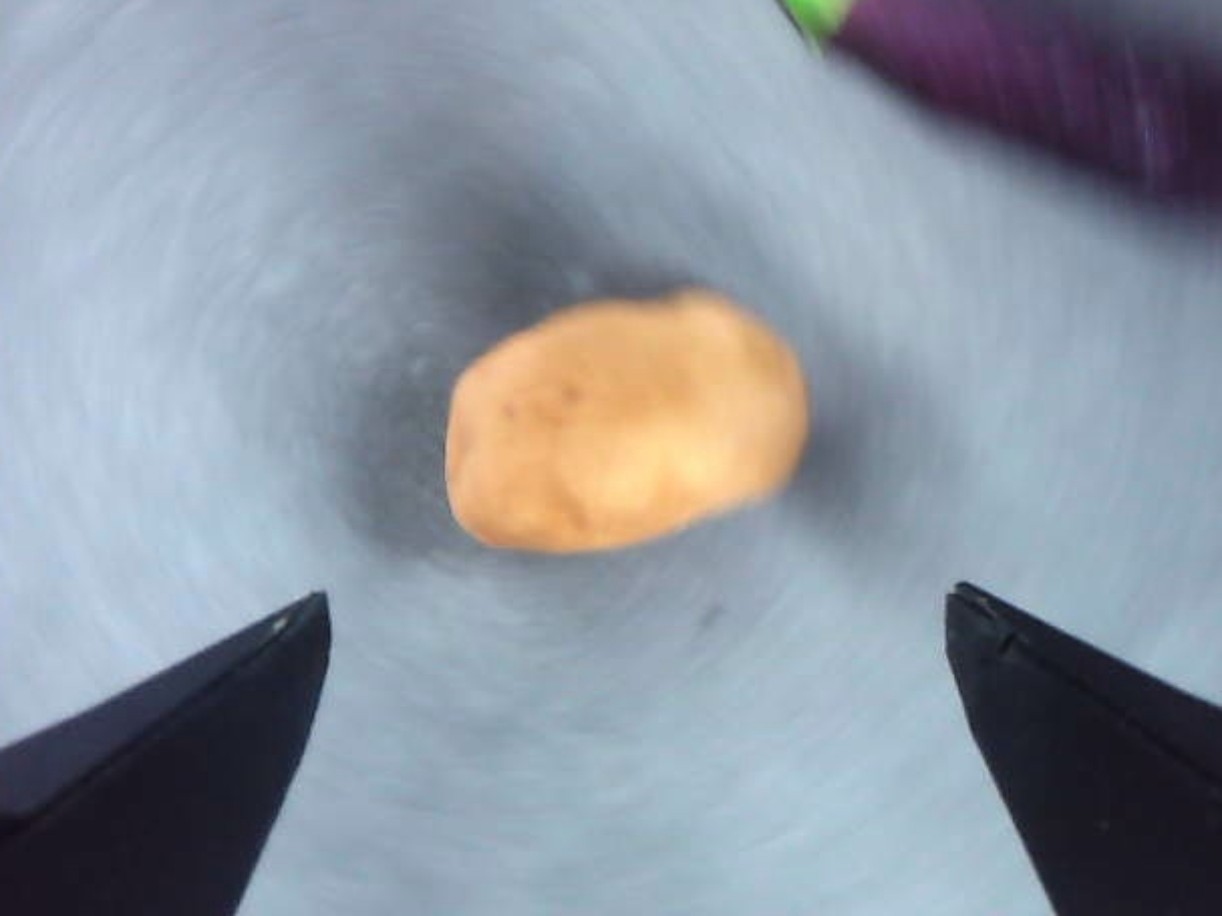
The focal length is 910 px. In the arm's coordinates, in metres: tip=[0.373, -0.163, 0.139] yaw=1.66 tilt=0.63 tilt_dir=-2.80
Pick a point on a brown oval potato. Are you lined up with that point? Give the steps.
Brown oval potato: at (623, 421)
Going straight down, the gripper lands at: (724, 641)
Offset right in the image ≈ -0.017 m
Offset up in the image ≈ 0.049 m
Image right, in the arm's axes = (cos(yaw), sin(yaw)) = (cos(1.66), sin(1.66)) = (-0.089, 0.996)
Image up, in the arm's axes = (-sin(yaw), cos(yaw)) = (-0.996, -0.089)
Move = offset right · image right + offset up · image up = -0.017 · (-0.089, 0.996) + 0.049 · (-0.996, -0.089) = (-0.047, -0.021) m
New position = tip + move = (0.373, -0.163) + (-0.047, -0.021) = (0.326, -0.184) m
Distance to move = √((-0.047)² + (-0.021)²) = 0.051 m
Lined up (within 0.02 m)? 0.051 ≥ 0.02, so no
